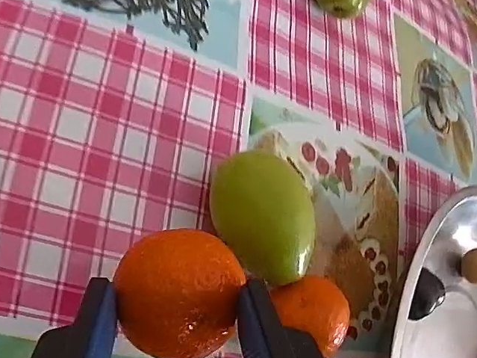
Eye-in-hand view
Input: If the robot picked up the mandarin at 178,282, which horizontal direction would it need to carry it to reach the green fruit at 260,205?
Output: right
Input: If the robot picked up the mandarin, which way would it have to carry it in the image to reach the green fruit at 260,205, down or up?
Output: up
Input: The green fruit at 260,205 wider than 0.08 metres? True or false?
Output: false
